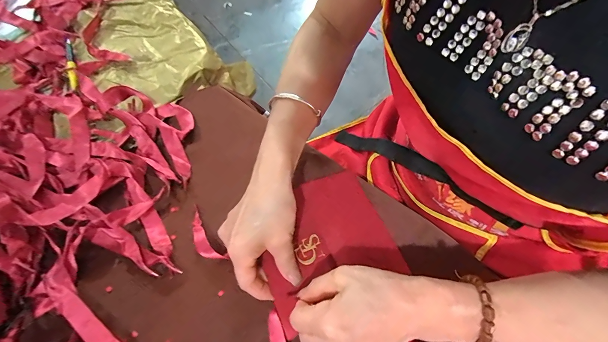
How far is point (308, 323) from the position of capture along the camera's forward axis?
235mm

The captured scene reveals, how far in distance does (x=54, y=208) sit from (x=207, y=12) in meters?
1.26

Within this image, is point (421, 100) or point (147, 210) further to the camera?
point (147, 210)

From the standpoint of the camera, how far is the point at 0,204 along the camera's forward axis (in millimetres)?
343

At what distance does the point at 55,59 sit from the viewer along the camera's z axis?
1.497 feet

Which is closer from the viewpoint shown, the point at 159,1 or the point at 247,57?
the point at 159,1

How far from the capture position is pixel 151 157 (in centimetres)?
39.1

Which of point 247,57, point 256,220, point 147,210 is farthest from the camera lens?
point 247,57

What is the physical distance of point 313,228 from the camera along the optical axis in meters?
0.33

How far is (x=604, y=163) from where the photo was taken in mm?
138

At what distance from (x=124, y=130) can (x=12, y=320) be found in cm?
23.9

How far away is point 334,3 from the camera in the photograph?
31.7 cm

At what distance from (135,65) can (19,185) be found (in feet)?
0.72

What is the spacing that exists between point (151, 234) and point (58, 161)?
0.575ft

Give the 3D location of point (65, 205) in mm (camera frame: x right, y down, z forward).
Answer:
(-274, 40, 346)

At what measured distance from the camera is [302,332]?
24.3cm

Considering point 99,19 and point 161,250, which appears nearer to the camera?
point 161,250

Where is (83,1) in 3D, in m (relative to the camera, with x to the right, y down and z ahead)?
(-0.369, -0.283, 0.503)

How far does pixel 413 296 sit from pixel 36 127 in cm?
49.1

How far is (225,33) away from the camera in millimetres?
1237

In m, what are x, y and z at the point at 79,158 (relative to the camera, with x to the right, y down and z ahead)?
(-0.289, -0.016, 0.387)

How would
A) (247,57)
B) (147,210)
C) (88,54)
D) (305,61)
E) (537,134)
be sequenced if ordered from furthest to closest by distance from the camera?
1. (247,57)
2. (88,54)
3. (147,210)
4. (305,61)
5. (537,134)

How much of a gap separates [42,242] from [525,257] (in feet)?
1.81
